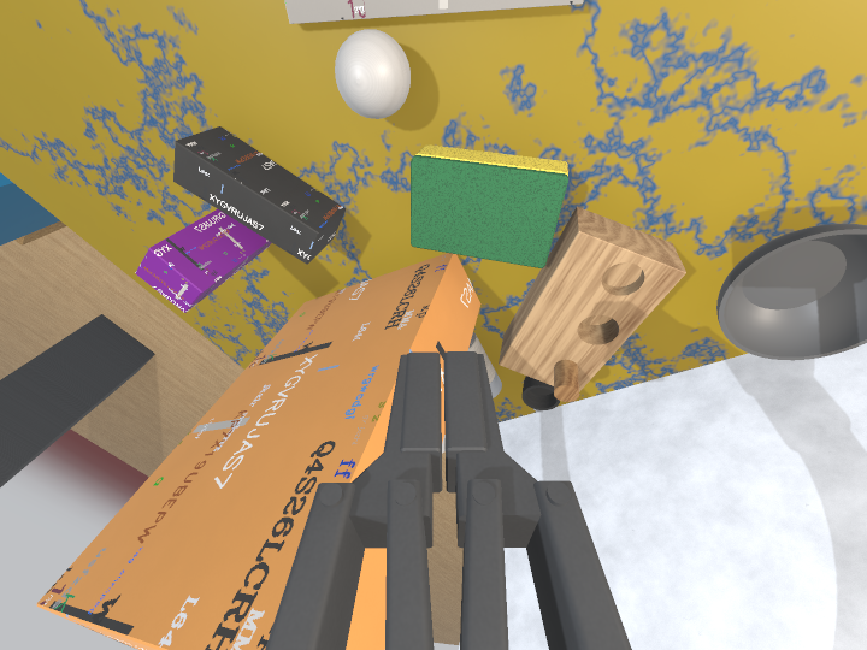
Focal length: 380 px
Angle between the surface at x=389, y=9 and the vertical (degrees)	90 degrees
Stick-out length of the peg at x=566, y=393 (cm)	2.7 cm
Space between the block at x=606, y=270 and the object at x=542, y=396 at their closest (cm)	2.1 cm
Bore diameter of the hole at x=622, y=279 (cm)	2.4 cm
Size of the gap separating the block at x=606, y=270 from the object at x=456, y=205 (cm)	0.5 cm
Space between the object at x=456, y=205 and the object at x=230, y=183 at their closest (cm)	6.2 cm
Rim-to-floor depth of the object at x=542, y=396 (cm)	1.6 cm
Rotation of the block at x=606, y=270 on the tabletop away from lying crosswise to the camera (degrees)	74 degrees
